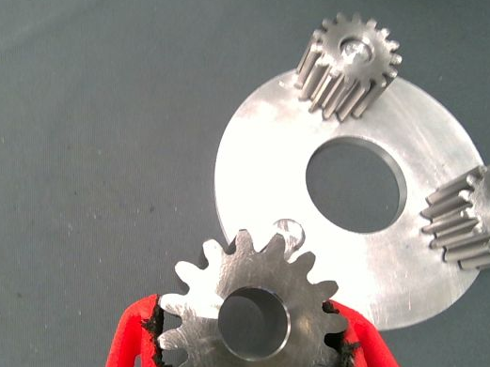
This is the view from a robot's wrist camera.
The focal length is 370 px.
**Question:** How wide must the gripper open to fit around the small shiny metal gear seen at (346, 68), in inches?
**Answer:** I'd put it at 1.6 inches.

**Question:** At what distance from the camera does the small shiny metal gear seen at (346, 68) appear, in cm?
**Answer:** The camera is 16.1 centimetres from the small shiny metal gear seen at (346, 68).

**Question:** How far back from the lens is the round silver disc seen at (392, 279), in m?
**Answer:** Close to 0.161 metres.

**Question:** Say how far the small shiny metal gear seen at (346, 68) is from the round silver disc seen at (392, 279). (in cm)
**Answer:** Estimated: 9.5 centimetres.

